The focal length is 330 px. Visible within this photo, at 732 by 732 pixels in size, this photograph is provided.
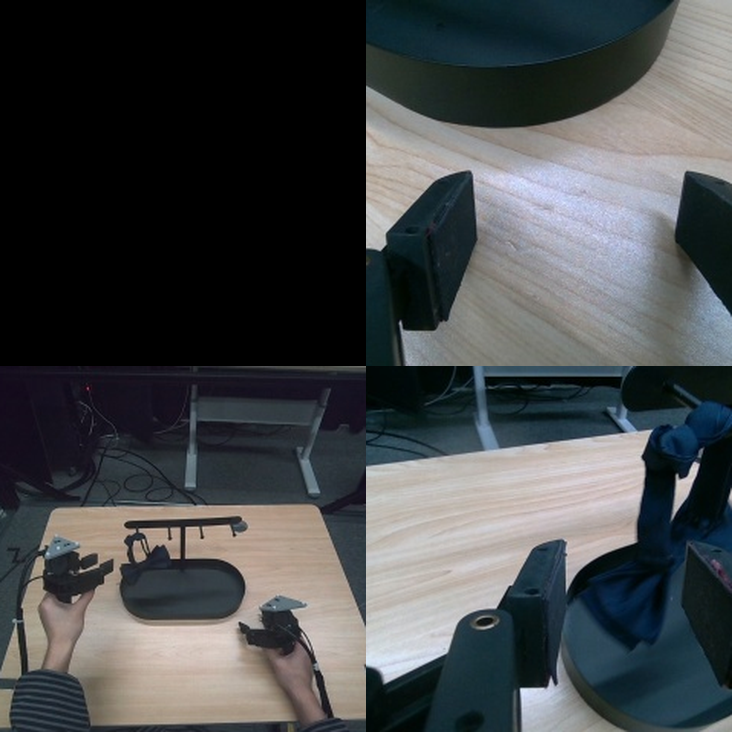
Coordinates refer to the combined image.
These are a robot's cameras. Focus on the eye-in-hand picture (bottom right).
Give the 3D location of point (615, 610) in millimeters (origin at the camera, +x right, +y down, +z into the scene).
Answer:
(38, 36, 187)

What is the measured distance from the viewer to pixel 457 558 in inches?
12.44

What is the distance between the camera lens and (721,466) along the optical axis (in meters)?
0.159

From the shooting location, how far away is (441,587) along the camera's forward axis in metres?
0.295

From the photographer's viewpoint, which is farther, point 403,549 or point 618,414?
point 618,414

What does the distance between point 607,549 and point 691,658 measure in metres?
0.129

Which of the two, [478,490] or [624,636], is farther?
[478,490]

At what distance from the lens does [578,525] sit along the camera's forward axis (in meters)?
0.352

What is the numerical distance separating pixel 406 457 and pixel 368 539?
1292mm

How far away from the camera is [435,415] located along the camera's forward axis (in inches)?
67.42

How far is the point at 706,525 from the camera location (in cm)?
18.2

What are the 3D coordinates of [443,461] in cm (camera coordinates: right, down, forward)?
(-12.4, -10.4, 41.2)

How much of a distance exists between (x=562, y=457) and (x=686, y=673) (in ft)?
0.987

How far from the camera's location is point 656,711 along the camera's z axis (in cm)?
22.9

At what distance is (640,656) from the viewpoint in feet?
0.837

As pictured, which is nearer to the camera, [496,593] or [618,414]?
[496,593]

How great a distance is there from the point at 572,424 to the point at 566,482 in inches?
58.23
